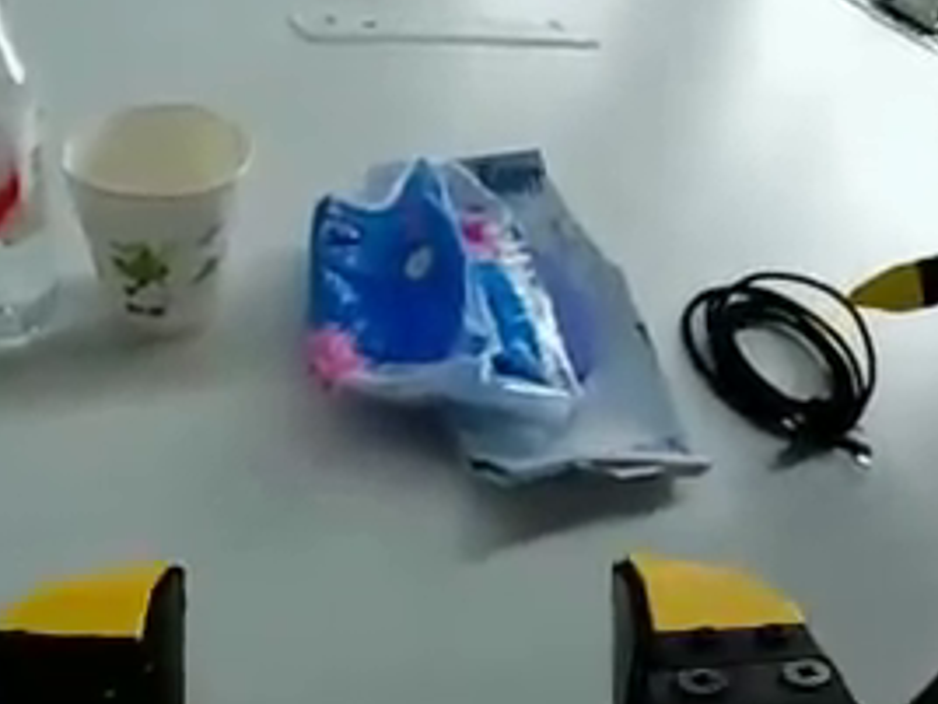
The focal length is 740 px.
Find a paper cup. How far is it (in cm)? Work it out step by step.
Location: (155, 173)
Edge pixels: (157, 106), (157, 330)
Size in the image = 330 - 106 = 224 px
Real size ~ 9.3 cm
Depth = focal length * real size / size in the image = 740 * 9.3 / 224 = 30.7 cm
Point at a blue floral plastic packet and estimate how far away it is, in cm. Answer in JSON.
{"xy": [428, 302], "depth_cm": 30.8}
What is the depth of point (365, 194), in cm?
39.3
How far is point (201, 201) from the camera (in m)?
0.26
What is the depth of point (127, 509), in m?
0.24
